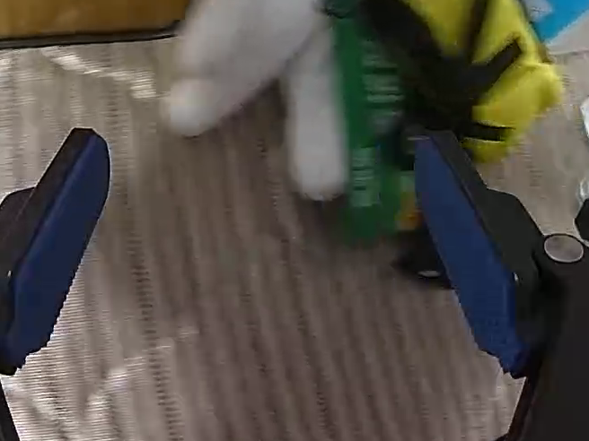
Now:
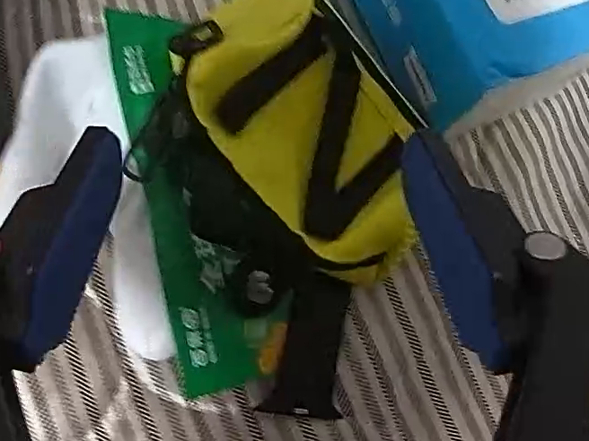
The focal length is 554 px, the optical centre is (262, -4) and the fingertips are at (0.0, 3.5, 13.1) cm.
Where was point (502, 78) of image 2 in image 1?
out of view
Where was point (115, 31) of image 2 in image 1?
out of view
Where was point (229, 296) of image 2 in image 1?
[388, 145]
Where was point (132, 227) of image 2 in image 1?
[321, 65]
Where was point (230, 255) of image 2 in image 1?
[394, 105]
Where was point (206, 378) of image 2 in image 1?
[364, 223]
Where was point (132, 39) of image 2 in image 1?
out of view
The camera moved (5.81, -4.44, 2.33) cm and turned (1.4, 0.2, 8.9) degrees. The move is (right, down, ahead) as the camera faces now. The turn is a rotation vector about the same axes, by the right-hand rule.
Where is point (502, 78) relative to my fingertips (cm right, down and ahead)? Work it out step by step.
In image 1: out of view, so can't triangulate
Depth by eye ≈ 16.4 cm
Right of the camera ≈ 7.7 cm
Down from the camera ≈ 2.6 cm
Offset = (right, down, depth) - fingertips = (7.7, 2.6, 16.4) - (0.0, 3.5, 13.1) = (7.7, -0.9, 3.3) cm
Between the fingers? no
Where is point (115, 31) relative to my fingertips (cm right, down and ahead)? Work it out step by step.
In image 1: out of view, so can't triangulate
Depth by eye ≈ 16.5 cm
Right of the camera = (x - centre x) × depth / focal length = (115 - 262) × 16.5 / 554 = -4.4 cm
Down from the camera = (y - centre y) × depth / focal length = (31 - (-4)) × 16.5 / 554 = 1.0 cm
Offset = (right, down, depth) - fingertips = (-4.4, 1.0, 16.5) - (0.0, 3.5, 13.1) = (-4.4, -2.5, 3.4) cm
Between the fingers? no
